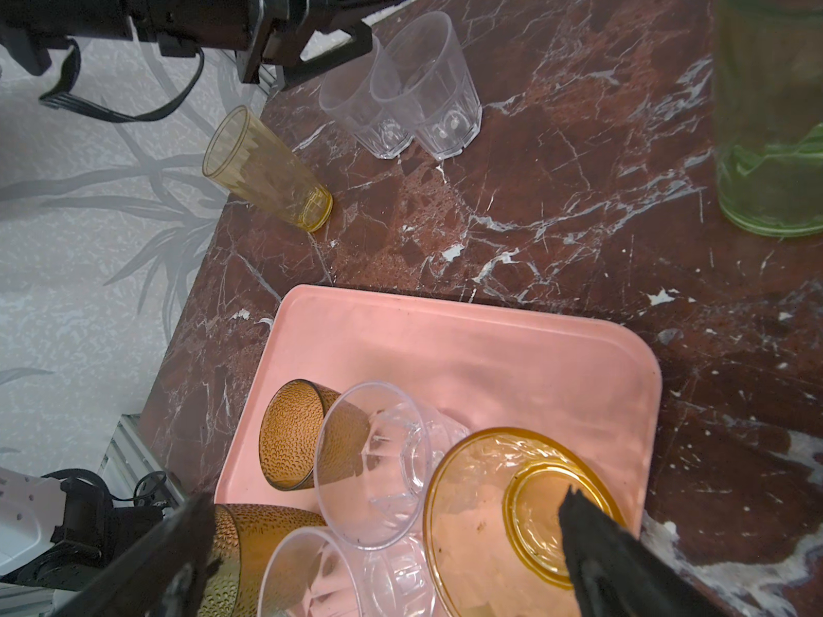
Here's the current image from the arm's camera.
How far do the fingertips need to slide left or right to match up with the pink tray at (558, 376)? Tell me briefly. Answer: Looks like 12.1 cm right.
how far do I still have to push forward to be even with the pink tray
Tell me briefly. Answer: Still 12.8 cm.
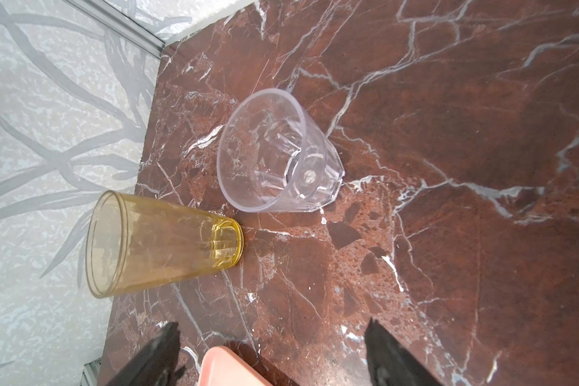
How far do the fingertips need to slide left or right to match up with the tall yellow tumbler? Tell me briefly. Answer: Looks like 9.2 cm left.
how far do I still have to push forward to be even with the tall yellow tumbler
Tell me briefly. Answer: Still 9.8 cm.
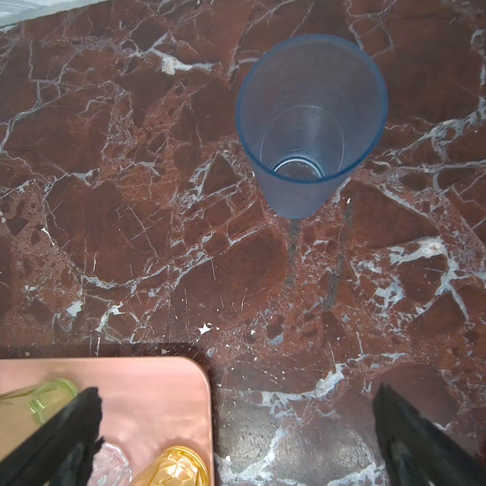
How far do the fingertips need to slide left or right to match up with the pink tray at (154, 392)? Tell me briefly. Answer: Looks like 8.2 cm left.
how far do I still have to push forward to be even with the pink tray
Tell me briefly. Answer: Still 13.4 cm.
